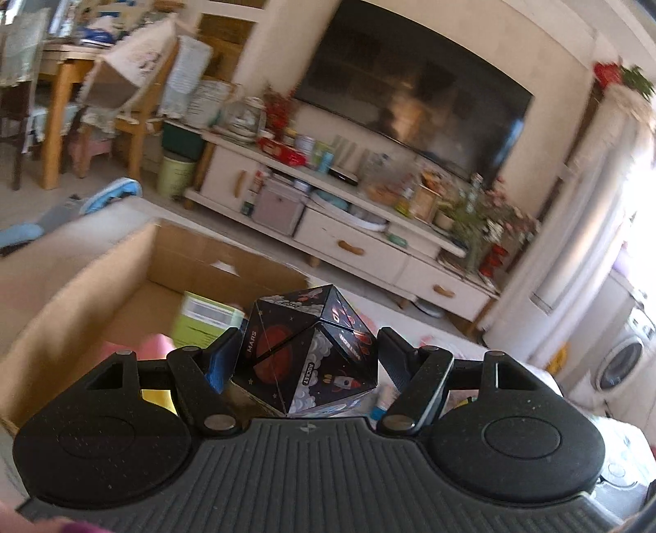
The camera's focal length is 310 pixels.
Prompt: What depth would a depth sensor at the camera report for the spot at (495, 135)? [feet] Round it.
Response: around 4 ft

Prompt: Which of the black space-print cube near (307, 353) and the spot at (367, 53) is the camera farther from?
Response: the spot at (367, 53)

Prompt: Depth reading at the spot at (318, 225)? [feet] Round it.
Response: around 4 ft

Prompt: Camera-to-spot at (521, 171) range? [feet] Round it.
Response: around 4 ft

Prompt: Work out how far the spot at (528, 201) is from the camera's viewpoint. [feet] Round it.
Response: around 4 ft

Prompt: How far is the spot at (254, 126) from where the picture was taken? [feet] Round it.
Response: around 4 ft

Prompt: Guess how far the spot at (412, 124) is from the lens. [feet] Round it.
Response: around 4 ft

